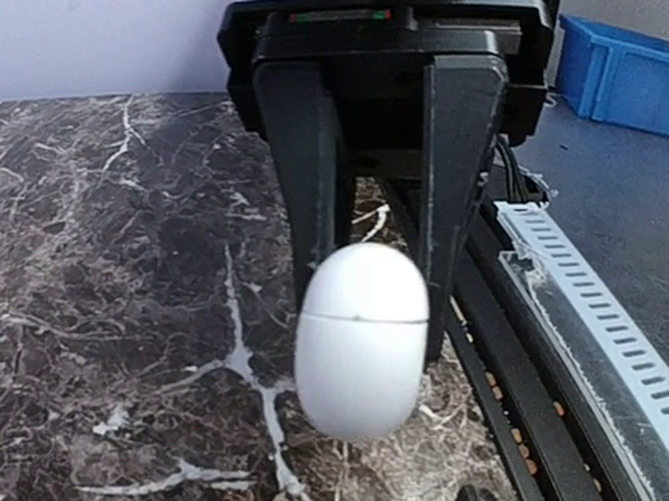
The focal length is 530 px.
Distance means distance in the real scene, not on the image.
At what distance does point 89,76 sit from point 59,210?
1.138ft

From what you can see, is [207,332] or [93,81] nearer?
[207,332]

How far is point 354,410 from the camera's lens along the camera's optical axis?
9.2cm

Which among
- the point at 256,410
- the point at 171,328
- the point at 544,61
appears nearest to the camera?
the point at 544,61

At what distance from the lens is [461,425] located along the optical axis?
0.233m

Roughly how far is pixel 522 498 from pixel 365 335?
0.164 metres

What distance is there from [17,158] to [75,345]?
10.26 inches

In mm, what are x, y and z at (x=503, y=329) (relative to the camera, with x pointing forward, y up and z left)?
(291, -45, -96)

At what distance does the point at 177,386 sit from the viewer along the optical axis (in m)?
0.236

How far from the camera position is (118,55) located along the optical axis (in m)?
0.606

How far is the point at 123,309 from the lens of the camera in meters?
0.275

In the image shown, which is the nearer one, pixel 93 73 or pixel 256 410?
pixel 256 410

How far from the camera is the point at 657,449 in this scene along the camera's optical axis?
0.218 m

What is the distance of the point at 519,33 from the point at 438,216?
0.062 meters

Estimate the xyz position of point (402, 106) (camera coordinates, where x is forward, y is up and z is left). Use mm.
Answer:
(159, 44, -21)

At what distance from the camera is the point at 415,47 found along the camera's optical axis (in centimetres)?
13.4

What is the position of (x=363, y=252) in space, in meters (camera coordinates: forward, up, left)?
(0.098, 0.000, -0.005)

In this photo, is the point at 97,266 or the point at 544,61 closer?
the point at 544,61

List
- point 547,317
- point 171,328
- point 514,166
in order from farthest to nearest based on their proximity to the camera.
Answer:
point 514,166 → point 547,317 → point 171,328

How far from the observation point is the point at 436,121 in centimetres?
12.8

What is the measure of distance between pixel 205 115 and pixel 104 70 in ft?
0.695

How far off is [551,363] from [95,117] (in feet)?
1.567

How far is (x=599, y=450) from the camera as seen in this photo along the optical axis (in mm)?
222
